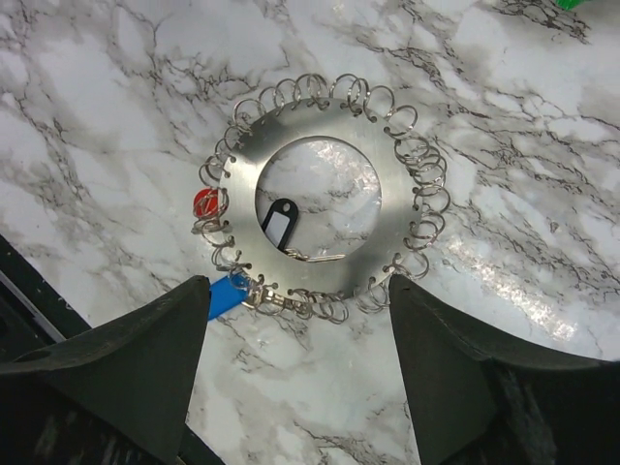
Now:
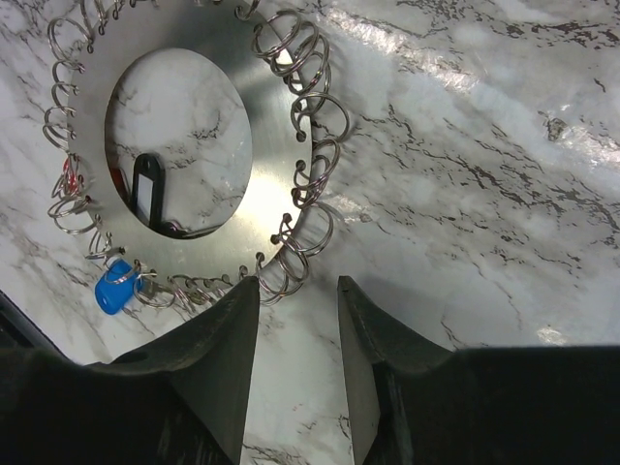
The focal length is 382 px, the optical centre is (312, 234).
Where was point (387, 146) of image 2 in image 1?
[466, 222]
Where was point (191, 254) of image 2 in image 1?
[314, 274]
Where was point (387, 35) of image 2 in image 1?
[473, 164]
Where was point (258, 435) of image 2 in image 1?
[329, 425]
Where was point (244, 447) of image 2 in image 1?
[311, 437]
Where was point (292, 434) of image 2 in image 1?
[361, 421]
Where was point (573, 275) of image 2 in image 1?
[560, 304]
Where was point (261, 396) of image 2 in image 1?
[340, 390]
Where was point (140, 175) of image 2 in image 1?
[276, 213]
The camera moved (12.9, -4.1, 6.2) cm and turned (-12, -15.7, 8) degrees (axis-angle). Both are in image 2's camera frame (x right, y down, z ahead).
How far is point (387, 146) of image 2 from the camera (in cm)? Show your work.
In image 1: (466, 222)
Lens distortion: small
With the camera's turn undone = (466, 222) rotated by (12, 15.7, -8) degrees = (606, 96)
Shift in x = 606 − 387 = 219 px
Pixels from centre = 606 − 312 = 294 px
Depth = (focal length × move right − pixels from centre × move ahead) / shift = (382 × 12.9 − 294 × 6.2) / 219 = (4927.8 − 1822.8) / 219 = 3105 / 219 = 14.2 cm
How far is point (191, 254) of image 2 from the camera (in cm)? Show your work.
In image 1: (314, 274)
Lens distortion: small
With the camera's turn undone = (314, 274) rotated by (12, 15.7, -8) degrees = (422, 185)
Shift in x = 422 − 191 = 231 px
Pixels from centre = 422 − 312 = 110 px
Depth = (focal length × move right − pixels from centre × move ahead) / shift = (382 × 12.9 − 110 × 6.2) / 231 = (4927.8 − 682) / 231 = 4245.8 / 231 = 18.4 cm
